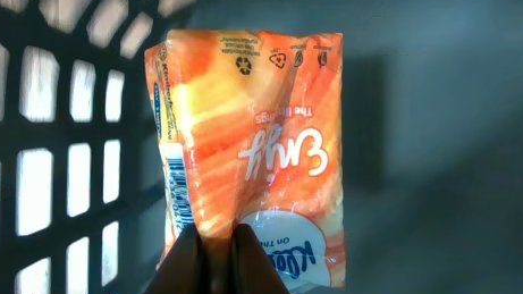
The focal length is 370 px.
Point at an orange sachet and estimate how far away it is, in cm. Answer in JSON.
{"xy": [245, 86], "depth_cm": 8.4}
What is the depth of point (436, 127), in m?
0.156
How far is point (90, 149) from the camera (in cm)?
14.0
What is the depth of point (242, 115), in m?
0.083
